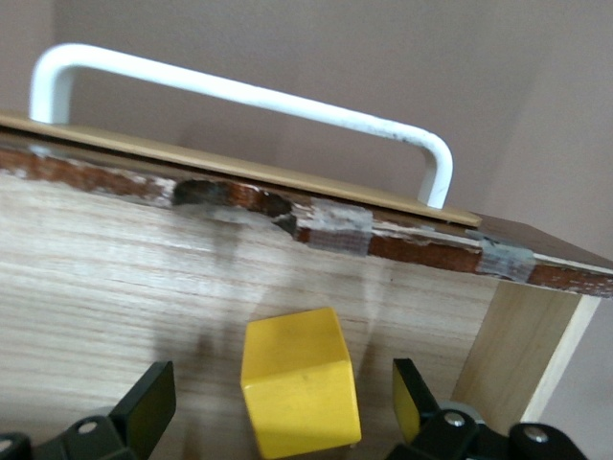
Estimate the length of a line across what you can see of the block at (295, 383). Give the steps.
Physical size ≈ 4.8 cm
Endpoints: (243, 394), (352, 373)
Apparent size = √((352 - 243)² + (394 - 373)²) = 111 px
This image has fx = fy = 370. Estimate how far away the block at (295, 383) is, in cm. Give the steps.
Depth = focal length · physical size / apparent size = 370 · 4.8 / 111 = 16.0 cm
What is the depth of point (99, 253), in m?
0.18
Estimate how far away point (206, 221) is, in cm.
18.3
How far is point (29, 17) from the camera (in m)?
0.25
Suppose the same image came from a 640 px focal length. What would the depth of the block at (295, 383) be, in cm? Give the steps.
Depth = focal length · physical size / apparent size = 640 · 4.8 / 111 = 27.7 cm
